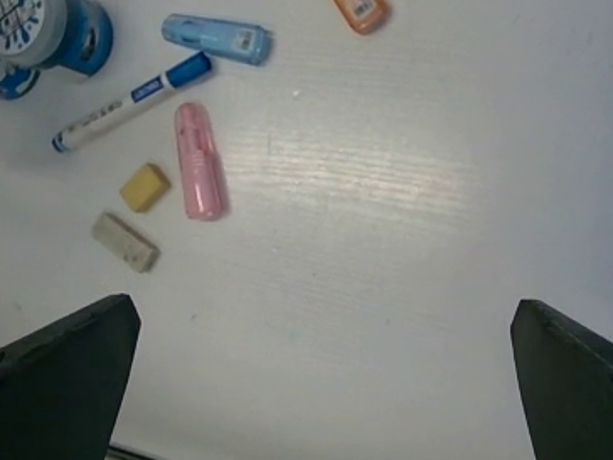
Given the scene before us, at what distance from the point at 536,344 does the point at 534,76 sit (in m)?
0.311

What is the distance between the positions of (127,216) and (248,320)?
12.7 centimetres

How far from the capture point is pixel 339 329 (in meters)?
0.446

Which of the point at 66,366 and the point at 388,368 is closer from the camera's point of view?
the point at 66,366

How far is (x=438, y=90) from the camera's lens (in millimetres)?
423

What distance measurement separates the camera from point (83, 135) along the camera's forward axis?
51.4 cm

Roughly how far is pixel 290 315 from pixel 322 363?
0.128 feet

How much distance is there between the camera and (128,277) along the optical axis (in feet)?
1.671

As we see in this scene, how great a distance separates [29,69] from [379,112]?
0.285 m

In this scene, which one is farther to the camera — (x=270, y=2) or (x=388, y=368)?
(x=270, y=2)

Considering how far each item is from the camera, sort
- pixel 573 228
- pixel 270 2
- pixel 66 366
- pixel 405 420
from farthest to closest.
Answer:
pixel 270 2 → pixel 405 420 → pixel 573 228 → pixel 66 366

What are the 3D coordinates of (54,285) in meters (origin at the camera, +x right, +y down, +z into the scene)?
(-0.199, 0.044, 0.535)

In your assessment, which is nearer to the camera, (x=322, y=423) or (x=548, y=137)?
(x=548, y=137)

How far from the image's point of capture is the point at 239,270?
474mm

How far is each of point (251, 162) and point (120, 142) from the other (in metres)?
0.113

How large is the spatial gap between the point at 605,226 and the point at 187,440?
12.79 inches

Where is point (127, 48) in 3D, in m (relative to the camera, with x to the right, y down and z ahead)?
(-0.137, -0.139, 0.513)

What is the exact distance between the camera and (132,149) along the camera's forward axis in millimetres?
509

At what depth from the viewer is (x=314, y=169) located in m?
0.454

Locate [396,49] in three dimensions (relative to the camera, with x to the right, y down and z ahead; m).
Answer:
(0.060, -0.119, 0.433)

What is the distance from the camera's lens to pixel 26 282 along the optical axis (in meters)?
0.546

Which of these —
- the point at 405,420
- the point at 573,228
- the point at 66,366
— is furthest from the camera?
the point at 405,420

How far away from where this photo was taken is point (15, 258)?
550 millimetres
